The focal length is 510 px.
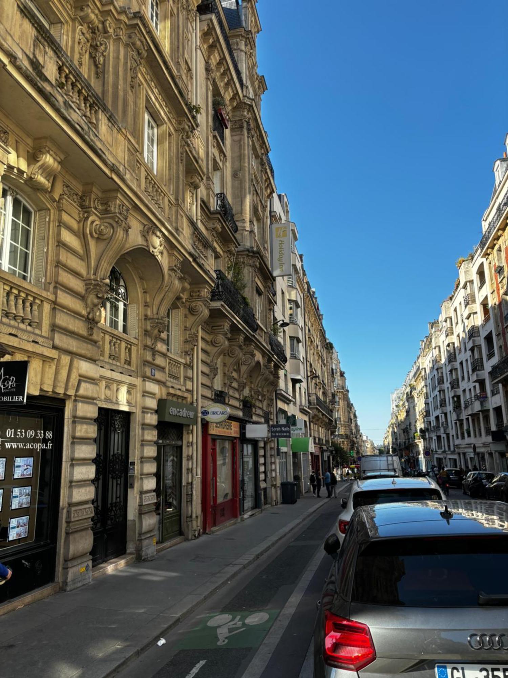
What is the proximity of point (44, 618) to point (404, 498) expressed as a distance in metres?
5.16

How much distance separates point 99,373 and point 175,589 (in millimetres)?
3931

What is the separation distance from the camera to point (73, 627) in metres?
6.21

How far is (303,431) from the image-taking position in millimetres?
39344

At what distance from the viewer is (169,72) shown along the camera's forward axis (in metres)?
12.4

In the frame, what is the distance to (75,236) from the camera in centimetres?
906

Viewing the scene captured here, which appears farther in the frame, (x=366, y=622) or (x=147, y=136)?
(x=147, y=136)

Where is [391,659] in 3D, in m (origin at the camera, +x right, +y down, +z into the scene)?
(0.70, 1.64, 2.61)

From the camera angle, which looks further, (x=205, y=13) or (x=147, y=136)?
(x=205, y=13)

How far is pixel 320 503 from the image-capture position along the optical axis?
27.2 m

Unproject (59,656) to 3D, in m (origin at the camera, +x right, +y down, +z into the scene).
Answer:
(-2.02, 3.29, 5.28)

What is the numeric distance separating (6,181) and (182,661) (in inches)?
273

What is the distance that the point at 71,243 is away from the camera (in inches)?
351

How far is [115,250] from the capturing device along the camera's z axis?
31.4 feet

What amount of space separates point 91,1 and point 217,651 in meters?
11.0

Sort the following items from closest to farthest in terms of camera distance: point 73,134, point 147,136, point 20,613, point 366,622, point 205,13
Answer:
point 366,622 < point 20,613 < point 73,134 < point 147,136 < point 205,13

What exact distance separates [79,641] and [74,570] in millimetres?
2614

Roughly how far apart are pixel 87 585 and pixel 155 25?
13737 millimetres

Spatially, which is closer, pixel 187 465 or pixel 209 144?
pixel 187 465

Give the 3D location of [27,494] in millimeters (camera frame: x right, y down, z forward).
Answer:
(-3384, 2329, 7625)

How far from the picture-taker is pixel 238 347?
62.8 ft

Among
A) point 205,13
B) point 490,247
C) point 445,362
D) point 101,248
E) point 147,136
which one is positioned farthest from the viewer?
point 445,362

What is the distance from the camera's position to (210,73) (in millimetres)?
19234
